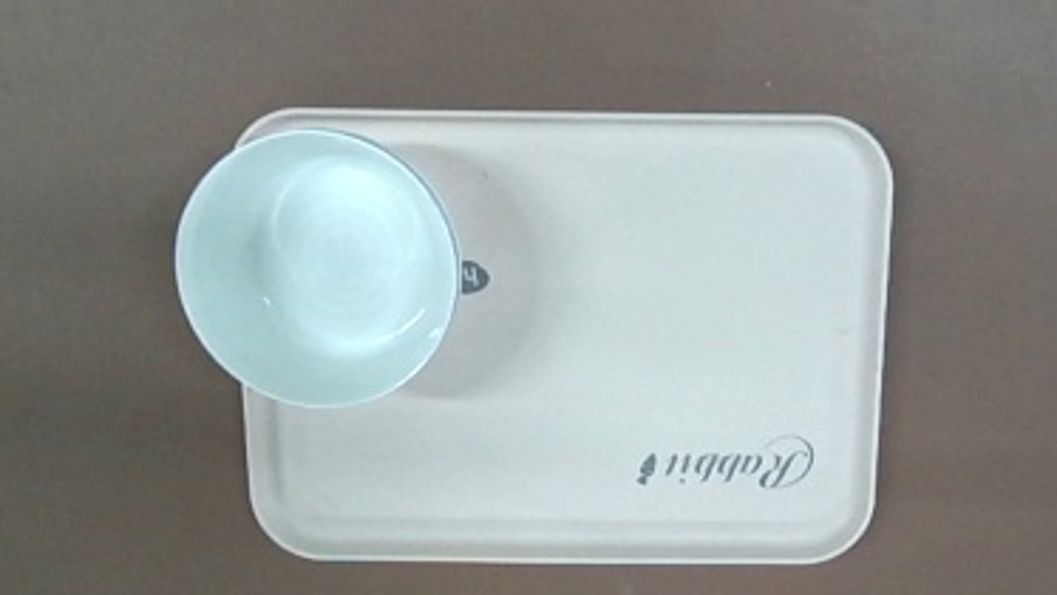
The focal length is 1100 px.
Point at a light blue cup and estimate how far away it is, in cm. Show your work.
Position in the image: (318, 253)
Opposite edges: (177, 269), (460, 269)
Span in the image = 460 - 177 = 283 px
Physical span ~ 11.9 cm
Depth = focal length * physical span / span in the image = 1100 * 11.9 / 283 = 46.3 cm
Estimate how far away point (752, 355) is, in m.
0.534
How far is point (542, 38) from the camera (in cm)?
50.3
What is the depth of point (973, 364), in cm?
53.8
